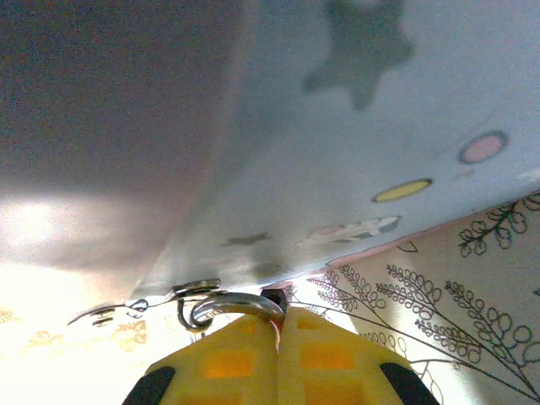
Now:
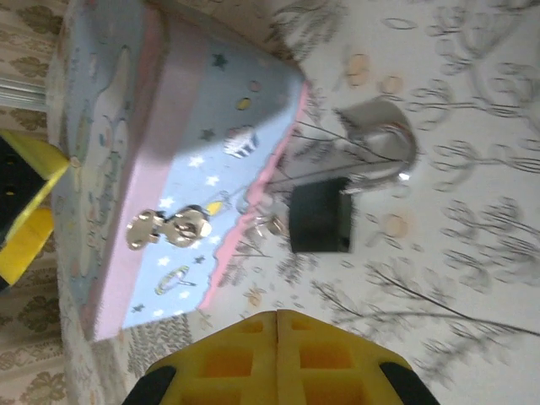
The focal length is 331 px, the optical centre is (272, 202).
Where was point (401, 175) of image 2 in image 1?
out of view
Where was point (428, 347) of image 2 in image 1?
out of view
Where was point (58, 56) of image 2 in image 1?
out of view
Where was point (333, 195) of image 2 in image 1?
out of view
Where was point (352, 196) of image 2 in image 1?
out of view
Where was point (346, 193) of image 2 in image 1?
out of view
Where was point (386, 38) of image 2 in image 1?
out of view
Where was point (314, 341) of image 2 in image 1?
on the gripper
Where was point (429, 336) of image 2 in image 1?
out of view
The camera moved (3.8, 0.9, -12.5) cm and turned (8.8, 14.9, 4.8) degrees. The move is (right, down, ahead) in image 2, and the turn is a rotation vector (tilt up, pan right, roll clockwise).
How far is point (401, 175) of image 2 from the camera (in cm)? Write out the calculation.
Match in image 1: out of view, so can't triangulate
Depth: about 12.6 cm
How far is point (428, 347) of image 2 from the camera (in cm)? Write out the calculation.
Match in image 1: out of view, so can't triangulate
Depth: about 11.9 cm
